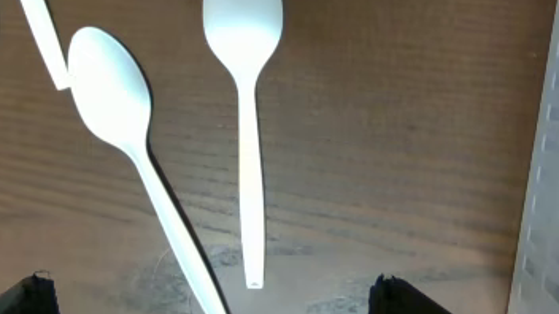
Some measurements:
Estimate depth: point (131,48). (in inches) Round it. 10 in
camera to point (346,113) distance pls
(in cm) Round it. 25 cm
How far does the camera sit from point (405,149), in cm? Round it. 25 cm
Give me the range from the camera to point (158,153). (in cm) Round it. 25 cm
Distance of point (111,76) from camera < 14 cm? no
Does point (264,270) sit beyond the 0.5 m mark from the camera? no
